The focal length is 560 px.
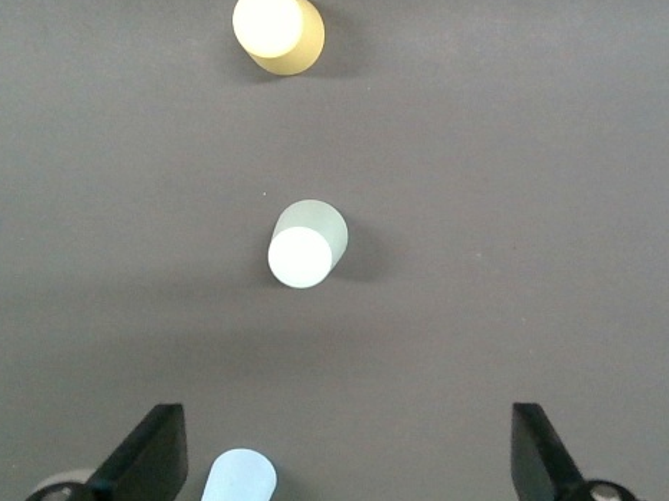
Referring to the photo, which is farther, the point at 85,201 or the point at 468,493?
the point at 468,493

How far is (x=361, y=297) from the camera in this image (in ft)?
1.94

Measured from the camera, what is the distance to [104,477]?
122mm

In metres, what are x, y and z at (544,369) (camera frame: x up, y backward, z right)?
(-0.130, -0.596, 0.230)

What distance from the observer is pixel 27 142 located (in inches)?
22.77

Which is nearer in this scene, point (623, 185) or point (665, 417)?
point (623, 185)

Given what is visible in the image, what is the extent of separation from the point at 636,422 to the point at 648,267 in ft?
0.59

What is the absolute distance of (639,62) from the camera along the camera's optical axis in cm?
50.8

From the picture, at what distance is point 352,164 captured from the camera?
55.7 cm

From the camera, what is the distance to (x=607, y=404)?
23.63 inches

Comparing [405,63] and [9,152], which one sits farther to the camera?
[9,152]

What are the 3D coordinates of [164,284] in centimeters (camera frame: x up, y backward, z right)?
(-3.6, -60.5, -17.9)

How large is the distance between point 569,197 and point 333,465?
1.298 ft

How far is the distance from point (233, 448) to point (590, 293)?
43.2 centimetres

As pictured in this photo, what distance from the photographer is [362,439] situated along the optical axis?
634 mm

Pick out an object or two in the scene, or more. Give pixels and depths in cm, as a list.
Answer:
- blue cup [236,500]: 58.0 cm

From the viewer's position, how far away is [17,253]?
609 mm

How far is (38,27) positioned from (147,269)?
25.9 cm
